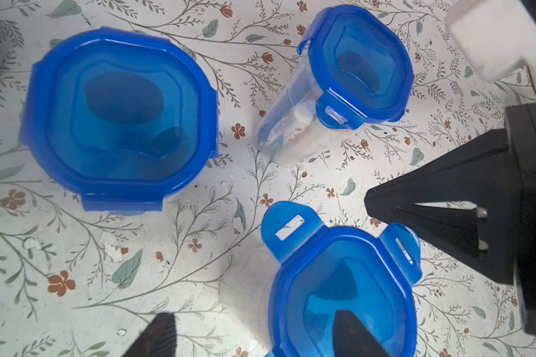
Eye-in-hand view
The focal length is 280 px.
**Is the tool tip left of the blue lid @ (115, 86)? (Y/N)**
N.

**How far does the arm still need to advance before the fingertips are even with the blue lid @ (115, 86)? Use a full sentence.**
Along the gripper's pointing direction, the blue lid @ (115, 86) lies ahead of the fingertips by 83 mm.

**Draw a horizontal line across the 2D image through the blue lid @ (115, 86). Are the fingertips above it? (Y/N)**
N.

